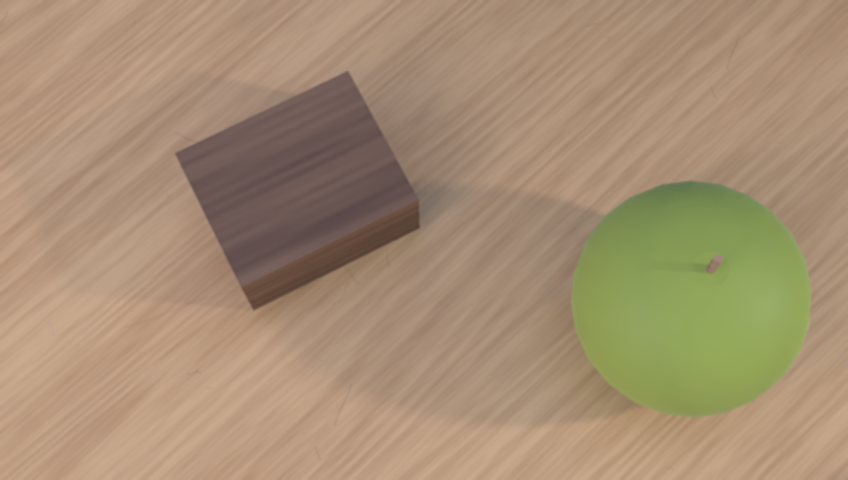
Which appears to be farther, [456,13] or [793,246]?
[456,13]

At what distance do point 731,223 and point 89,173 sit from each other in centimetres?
20.5

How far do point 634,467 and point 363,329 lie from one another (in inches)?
3.65

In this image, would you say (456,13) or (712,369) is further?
(456,13)

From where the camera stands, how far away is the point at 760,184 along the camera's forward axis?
1.397 ft

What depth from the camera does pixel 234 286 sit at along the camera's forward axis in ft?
1.370

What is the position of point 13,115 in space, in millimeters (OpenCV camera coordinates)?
(-135, -41, 435)

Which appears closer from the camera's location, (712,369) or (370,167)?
(712,369)

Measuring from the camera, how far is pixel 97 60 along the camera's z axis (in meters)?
0.441

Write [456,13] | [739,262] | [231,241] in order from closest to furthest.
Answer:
[739,262]
[231,241]
[456,13]

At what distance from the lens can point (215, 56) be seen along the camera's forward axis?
0.441m

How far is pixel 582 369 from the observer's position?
0.409 m

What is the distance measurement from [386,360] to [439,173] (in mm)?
64

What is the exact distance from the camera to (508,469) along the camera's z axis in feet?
1.312

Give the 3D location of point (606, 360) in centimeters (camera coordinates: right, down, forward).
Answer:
(5.1, 3.4, 36.9)

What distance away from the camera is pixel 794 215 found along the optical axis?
0.423 metres

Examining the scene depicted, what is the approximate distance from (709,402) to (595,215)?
83mm

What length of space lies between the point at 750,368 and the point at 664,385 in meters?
0.023

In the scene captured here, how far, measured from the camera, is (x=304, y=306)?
415 millimetres

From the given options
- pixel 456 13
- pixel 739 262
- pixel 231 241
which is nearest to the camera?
pixel 739 262

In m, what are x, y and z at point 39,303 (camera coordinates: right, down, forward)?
(-0.121, 0.020, 0.416)

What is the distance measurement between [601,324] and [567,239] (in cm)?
6.1

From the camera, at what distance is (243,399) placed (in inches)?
16.02
